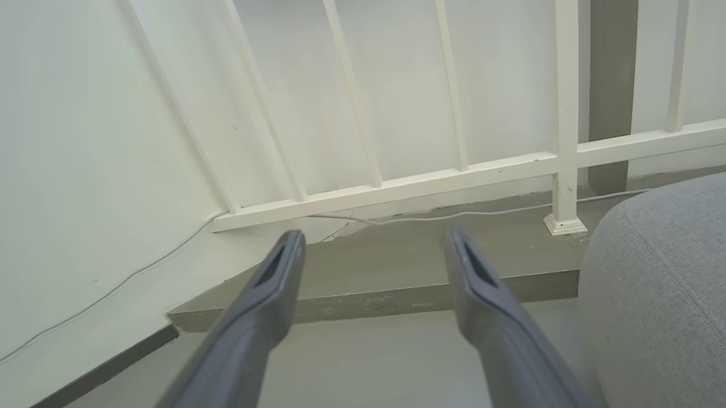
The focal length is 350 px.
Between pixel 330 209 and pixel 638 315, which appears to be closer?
pixel 638 315

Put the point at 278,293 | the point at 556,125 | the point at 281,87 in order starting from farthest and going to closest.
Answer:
the point at 281,87, the point at 556,125, the point at 278,293

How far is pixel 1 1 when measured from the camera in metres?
0.60

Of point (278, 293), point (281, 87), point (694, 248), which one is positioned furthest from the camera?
point (281, 87)

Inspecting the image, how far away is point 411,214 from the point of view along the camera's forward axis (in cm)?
101.9

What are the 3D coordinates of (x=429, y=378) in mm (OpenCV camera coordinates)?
(119, 314, 616)

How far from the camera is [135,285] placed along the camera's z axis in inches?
32.85

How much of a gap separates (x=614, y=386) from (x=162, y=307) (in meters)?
0.95

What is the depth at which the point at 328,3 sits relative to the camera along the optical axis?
634 mm

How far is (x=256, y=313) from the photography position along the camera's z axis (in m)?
0.08

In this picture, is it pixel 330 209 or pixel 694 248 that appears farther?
pixel 330 209

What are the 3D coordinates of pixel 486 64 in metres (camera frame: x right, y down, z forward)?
(0.306, -0.346, 0.870)

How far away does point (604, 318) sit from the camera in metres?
0.39

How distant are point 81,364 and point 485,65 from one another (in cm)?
123.4

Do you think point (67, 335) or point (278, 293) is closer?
point (278, 293)

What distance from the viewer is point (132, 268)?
823 mm

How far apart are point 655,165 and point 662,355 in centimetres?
75.9

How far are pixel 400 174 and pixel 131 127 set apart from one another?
687mm

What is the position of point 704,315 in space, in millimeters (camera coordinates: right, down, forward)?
(265, 87, 258)

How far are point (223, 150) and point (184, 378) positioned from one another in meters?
0.90

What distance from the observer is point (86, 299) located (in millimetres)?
782

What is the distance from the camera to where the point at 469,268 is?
0.09 m

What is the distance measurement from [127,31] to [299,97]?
0.41 metres
